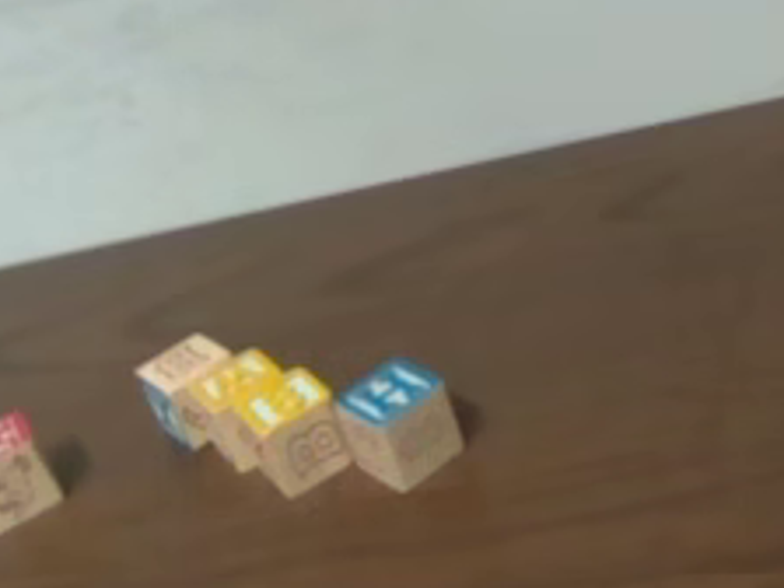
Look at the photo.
What's the camera depth reading for the numeral block at pixel <397, 414> (inches)? Number only.
15.0
I'm curious how wide the numeral block at pixel <397, 414> is. Answer in inches. Number only.
1.7
